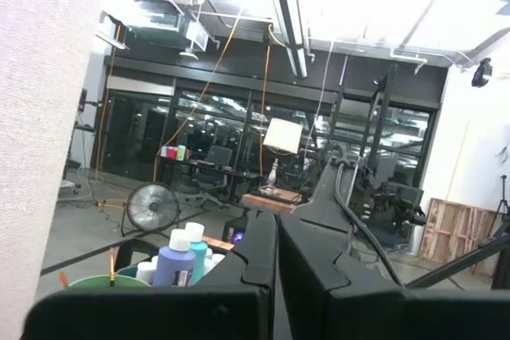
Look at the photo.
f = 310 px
Which side of the image is free of the blue labelled bottle at <173, 274>, right or left?
right

If the wrist camera were remounted upside down, on which side of the blue labelled bottle at <173, 274> would the gripper show up in its photos, right or left?
left

